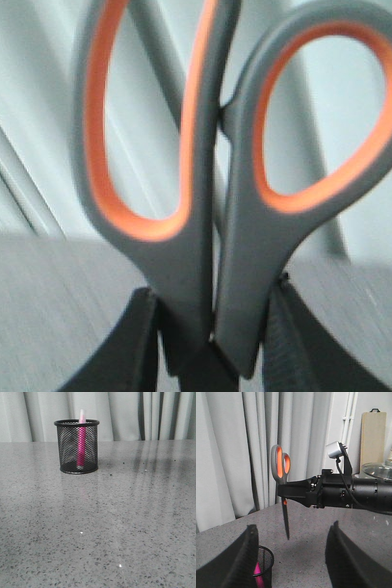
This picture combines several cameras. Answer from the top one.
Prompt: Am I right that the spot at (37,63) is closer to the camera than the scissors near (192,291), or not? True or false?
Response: False.

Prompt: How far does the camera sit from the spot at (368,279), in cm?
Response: 45.8 centimeters.

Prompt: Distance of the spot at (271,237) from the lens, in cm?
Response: 11.2 centimeters.

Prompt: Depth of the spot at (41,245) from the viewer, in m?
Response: 0.712 meters.

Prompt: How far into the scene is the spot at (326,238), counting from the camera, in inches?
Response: 20.5 inches.

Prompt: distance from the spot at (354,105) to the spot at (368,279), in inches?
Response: 6.8 inches.

